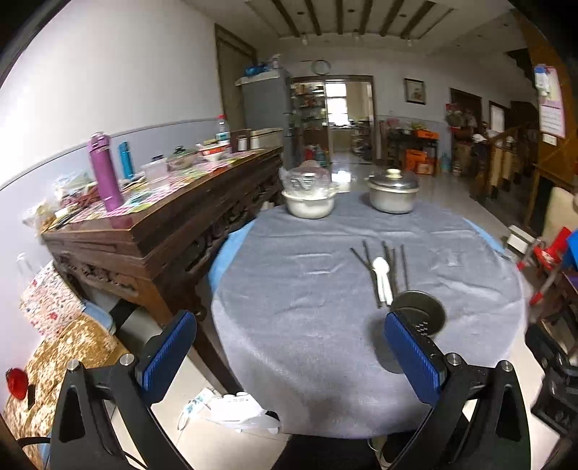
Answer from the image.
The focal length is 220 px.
(1) how far away is the spot at pixel (300, 113) from the camera in this shot
Solution: 13.1 ft
(2) Give me the difference in range between the spot at pixel (330, 195) and the spot at pixel (372, 260), the first being farther.
Solution: 0.7 ft
(3) What's the length of the vector from the spot at pixel (372, 260) to the spot at pixel (330, 195)?
Solution: 1.0 ft
(4) Please identify which of the spot at pixel (270, 116) and the spot at pixel (270, 193) is nearest the camera.
Solution: the spot at pixel (270, 193)
(5) How far is the spot at pixel (330, 145) from me, looking through this camera?
Solution: 14.7 ft
(6) What's the camera's distance to the spot at pixel (411, 148)?
Solution: 12.0 ft
(7) How far are the spot at pixel (300, 113) and the spot at pixel (411, 148) from each other?
Solution: 7.9 ft
